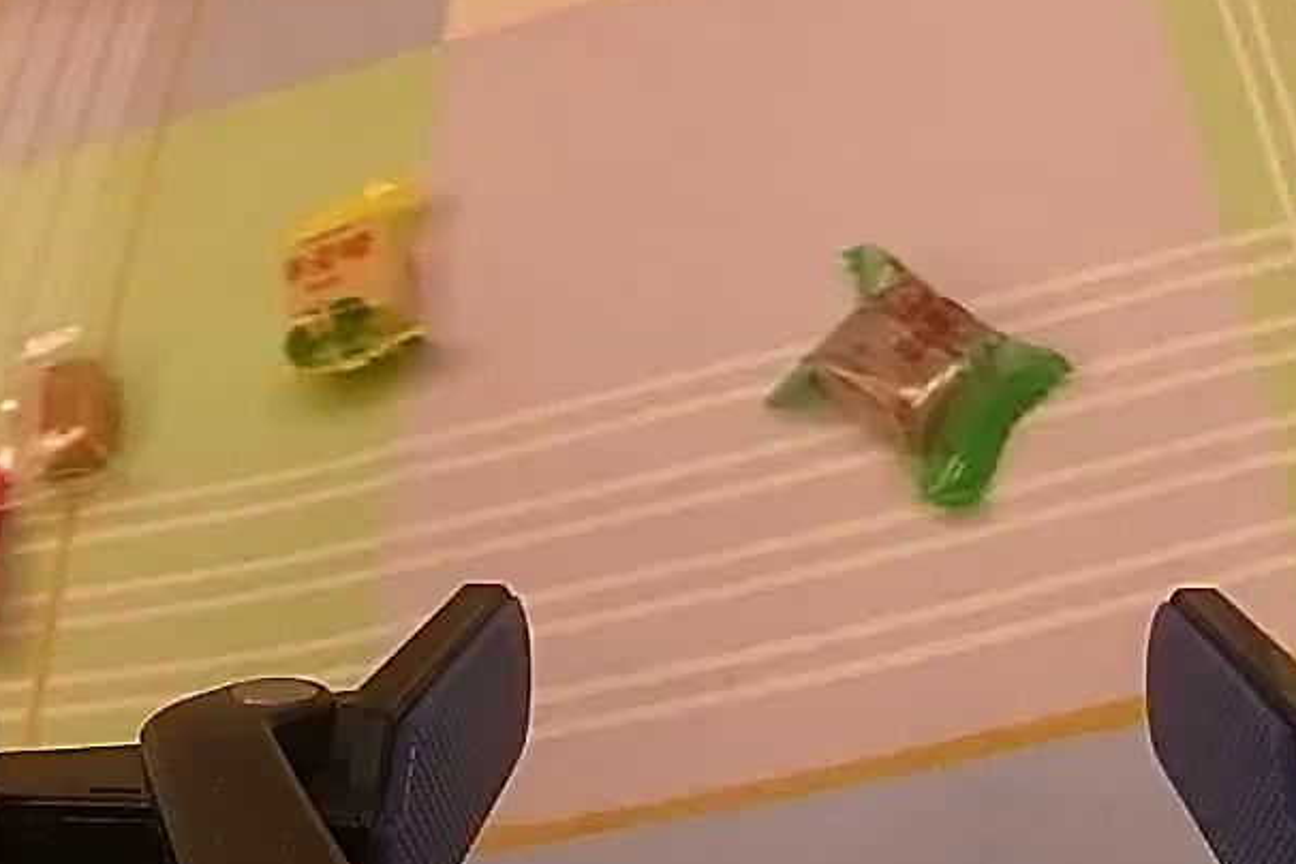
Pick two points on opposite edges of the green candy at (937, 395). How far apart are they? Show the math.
Real size ≈ 3.3 cm
Opposite edges: (828, 332), (1011, 438)
Size in the image = sqrt((1011 - 828)^2 + (438 - 332)^2) = 211 px
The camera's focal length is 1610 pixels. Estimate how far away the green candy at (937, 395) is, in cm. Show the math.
Depth = focal length * real size / size in the image = 1610 * 3.3 / 211 = 25.2 cm
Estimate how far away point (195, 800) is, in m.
0.079
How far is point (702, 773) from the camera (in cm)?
22.6
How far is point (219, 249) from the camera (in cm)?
31.5
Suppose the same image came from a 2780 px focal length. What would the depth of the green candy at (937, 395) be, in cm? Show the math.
Depth = focal length * real size / size in the image = 2780 * 3.3 / 211 = 43.5 cm
